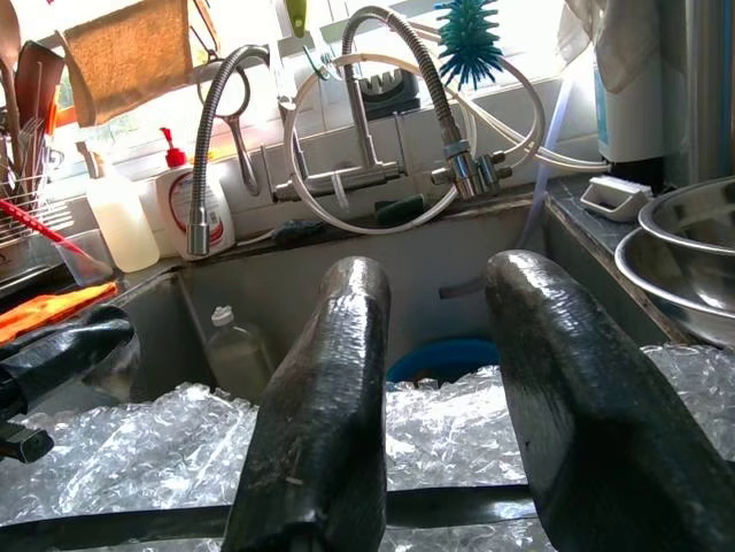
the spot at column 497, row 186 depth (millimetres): 410
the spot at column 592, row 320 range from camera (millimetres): 67
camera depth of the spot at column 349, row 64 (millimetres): 560
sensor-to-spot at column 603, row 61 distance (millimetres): 411
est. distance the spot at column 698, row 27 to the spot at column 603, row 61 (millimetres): 95
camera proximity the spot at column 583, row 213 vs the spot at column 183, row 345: spot at column 583, row 213
